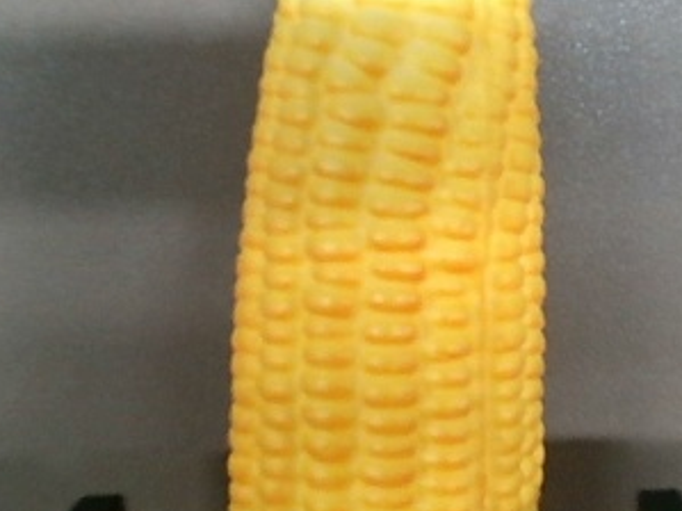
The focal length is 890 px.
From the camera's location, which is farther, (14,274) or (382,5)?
(14,274)

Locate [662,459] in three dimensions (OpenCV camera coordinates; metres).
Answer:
(0.059, 0.038, 0.160)

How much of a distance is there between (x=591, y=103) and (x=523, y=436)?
0.187 ft

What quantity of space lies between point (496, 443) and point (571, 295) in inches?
1.50

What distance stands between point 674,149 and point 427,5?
0.057 meters

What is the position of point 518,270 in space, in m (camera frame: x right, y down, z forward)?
(0.026, 0.002, 0.125)

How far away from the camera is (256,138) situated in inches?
5.07

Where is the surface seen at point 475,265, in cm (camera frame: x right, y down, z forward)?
(1.9, 0.1, 12.1)

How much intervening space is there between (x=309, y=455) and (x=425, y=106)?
5.1 cm

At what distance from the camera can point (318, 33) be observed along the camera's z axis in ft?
0.390

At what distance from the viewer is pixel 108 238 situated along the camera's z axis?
159 millimetres

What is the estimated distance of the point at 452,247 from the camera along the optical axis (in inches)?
4.73

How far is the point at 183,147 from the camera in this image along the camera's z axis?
154 millimetres

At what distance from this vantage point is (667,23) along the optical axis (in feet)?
0.463

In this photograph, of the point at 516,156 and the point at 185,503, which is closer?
the point at 516,156

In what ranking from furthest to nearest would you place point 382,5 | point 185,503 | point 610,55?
1. point 185,503
2. point 610,55
3. point 382,5

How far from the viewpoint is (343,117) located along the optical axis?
0.119 metres

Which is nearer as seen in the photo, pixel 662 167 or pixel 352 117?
pixel 352 117

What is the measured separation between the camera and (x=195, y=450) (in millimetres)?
167

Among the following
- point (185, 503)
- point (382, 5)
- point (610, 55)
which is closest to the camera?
point (382, 5)

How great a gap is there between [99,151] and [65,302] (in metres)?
0.028

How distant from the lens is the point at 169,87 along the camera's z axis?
15.2 centimetres

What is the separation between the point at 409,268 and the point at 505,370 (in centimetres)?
2.1
